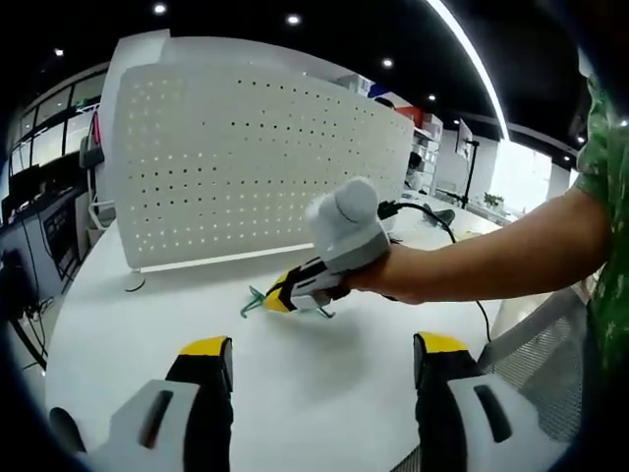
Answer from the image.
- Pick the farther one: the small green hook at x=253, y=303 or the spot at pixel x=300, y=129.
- the spot at pixel x=300, y=129
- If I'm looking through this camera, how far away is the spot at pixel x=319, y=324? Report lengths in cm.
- 27.6 cm
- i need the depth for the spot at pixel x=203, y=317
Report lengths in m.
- 0.243 m
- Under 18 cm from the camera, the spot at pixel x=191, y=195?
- no
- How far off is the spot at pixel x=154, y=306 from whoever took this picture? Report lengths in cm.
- 22.9 cm
